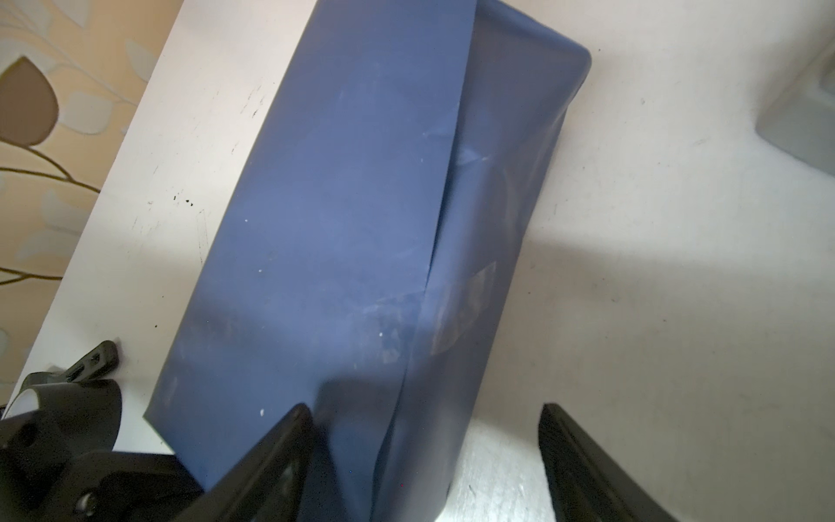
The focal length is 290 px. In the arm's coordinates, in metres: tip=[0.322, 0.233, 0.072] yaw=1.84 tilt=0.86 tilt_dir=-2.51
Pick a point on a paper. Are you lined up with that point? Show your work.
Paper: pixel (338, 226)
Where the gripper would land if lowered straight down: (470, 397)
Error right in the image ≈ -0.027 m
Error up in the image ≈ 0.061 m
Image right, in the arm's axes = (cos(yaw), sin(yaw)) = (cos(1.84), sin(1.84)) = (-0.266, 0.964)
Image up, in the arm's axes = (-sin(yaw), cos(yaw)) = (-0.964, -0.266)
Move = error right · image right + error up · image up = -0.027 · (-0.266, 0.964) + 0.061 · (-0.964, -0.266) = (-0.052, -0.042) m
New position = tip + move = (0.322, 0.233) + (-0.052, -0.042) = (0.270, 0.191) m
Length of the move = √((-0.052)² + (-0.042)²) = 0.067 m
Lined up (within 0.02 m)? 0.067 ≥ 0.02, so no
